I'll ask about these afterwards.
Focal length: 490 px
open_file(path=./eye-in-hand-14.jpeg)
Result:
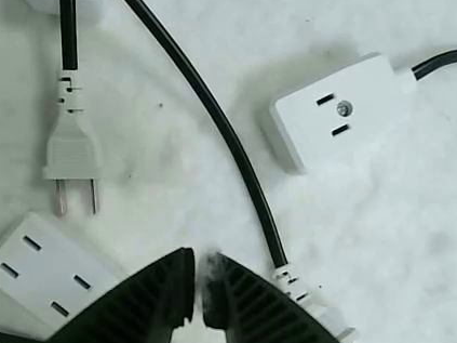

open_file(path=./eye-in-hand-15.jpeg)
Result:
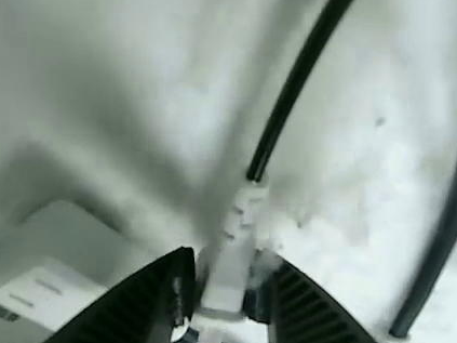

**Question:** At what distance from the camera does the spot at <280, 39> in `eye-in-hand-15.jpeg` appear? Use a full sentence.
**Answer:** From where the picture was taken, the spot at <280, 39> in `eye-in-hand-15.jpeg` is about 90 millimetres away.

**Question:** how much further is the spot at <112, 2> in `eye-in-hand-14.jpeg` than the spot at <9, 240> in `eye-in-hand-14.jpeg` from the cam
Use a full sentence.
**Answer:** With the spot at <9, 240> in `eye-in-hand-14.jpeg` set to zero depth, the spot at <112, 2> in `eye-in-hand-14.jpeg` sits at 28 millimetres.

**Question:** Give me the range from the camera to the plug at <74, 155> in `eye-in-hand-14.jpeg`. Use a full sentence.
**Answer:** Measured from the camera, the plug at <74, 155> in `eye-in-hand-14.jpeg` is 176 millimetres away.

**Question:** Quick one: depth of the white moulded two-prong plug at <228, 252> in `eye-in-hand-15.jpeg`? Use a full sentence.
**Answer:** The camera depth at the white moulded two-prong plug at <228, 252> in `eye-in-hand-15.jpeg` is 110 millimetres.

